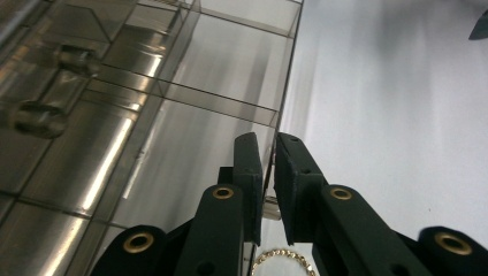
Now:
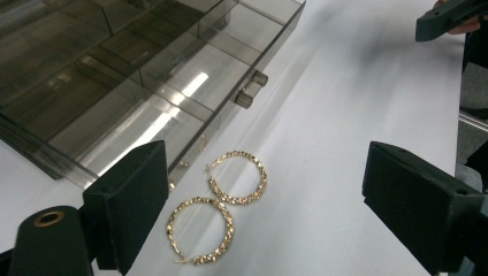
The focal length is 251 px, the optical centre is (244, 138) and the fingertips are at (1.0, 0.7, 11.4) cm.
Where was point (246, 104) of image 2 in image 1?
[279, 215]
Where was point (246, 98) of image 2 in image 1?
[275, 211]
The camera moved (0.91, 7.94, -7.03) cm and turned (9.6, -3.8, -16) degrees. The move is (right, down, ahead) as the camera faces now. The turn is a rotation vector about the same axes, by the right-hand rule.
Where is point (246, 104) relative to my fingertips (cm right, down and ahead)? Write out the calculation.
Same point in image 1: (279, 215)
Lens distortion: small
With the camera's turn undone = (279, 215) rotated by (-9.6, 3.8, 16) degrees = (268, 274)
Disparity in y = 274 − 104 = 170 px
Pixels from centre = 274 − 138 = 136 px
Depth = (focal length × move down − pixels from centre × move ahead) / disparity = (251 × 7.94 − 136 × (-7.03)) / 170 = (1992.94 − (-956.08)) / 170 = 2949.02 / 170 = 17.3 cm
Right of the camera = (x − centre x) × depth / focal length = (246 − 244) × 17.3 / 251 = 0.1 cm
Down from the camera = (y − centre y) × depth / focal length = (104 − 138) × 17.3 / 251 = -2.3 cm
Offset = (right, down, depth) − fingertips = (0.1, -2.3, 17.3) − (1.0, 0.7, 11.4) = (-0.9, -3.0, 5.9) cm
Between the fingers? no
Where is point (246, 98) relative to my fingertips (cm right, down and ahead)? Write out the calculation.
Same point in image 1: (275, 211)
Lens distortion: small
With the camera's turn undone = (275, 211) rotated by (-9.6, 3.8, 16) degrees = (265, 268)
Disparity in y = 268 − 98 = 170 px
Pixels from centre = 268 − 138 = 130 px
Depth = (focal length × move down − pixels from centre × move ahead) / disparity = (251 × 7.94 − 130 × (-7.03)) / 170 = (1992.94 − (-913.9)) / 170 = 2906.84 / 170 = 17.1 cm
Right of the camera = (x − centre x) × depth / focal length = (246 − 244) × 17.1 / 251 = 0.1 cm
Down from the camera = (y − centre y) × depth / focal length = (98 − 138) × 17.1 / 251 = -2.7 cm
Offset = (right, down, depth) − fingertips = (0.1, -2.7, 17.1) − (1.0, 0.7, 11.4) = (-0.9, -3.4, 5.7) cm
Between the fingers? no
